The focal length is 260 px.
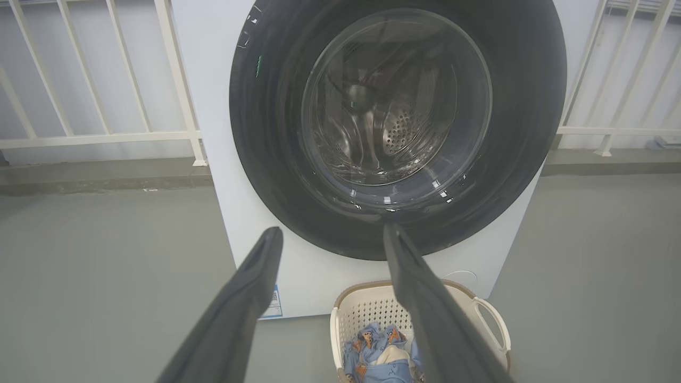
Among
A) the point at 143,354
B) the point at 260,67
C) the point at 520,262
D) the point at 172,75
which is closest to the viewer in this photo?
the point at 260,67

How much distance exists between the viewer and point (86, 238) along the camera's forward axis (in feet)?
2.78

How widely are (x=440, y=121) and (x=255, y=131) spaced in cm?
30.7

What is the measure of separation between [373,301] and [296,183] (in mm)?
309

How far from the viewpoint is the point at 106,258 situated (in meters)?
0.77

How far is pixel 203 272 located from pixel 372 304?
48.3cm

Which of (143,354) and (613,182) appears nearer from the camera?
(143,354)

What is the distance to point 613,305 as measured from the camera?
60.4cm

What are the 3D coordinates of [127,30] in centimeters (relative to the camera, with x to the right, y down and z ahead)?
(-74.7, -54.8, 88.0)

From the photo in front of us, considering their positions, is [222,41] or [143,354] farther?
[143,354]

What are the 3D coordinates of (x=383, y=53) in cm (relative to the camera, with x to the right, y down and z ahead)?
(6.5, -19.6, 38.6)

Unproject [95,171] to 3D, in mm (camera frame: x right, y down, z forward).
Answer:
(-1044, -62, 1078)

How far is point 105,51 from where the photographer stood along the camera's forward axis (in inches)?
35.24

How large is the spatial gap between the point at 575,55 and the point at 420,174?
0.29 metres

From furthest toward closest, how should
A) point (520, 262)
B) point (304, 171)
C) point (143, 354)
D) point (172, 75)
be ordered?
point (172, 75), point (520, 262), point (143, 354), point (304, 171)

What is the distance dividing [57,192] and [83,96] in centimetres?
44.5

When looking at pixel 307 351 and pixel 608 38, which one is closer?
pixel 307 351

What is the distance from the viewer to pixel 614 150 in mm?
1236

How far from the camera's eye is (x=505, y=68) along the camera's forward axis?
34.9cm

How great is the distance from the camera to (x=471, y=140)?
17.01 inches

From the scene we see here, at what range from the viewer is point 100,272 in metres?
0.72

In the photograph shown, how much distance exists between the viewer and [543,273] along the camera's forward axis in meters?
0.71

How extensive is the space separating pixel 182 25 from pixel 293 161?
21.9 cm
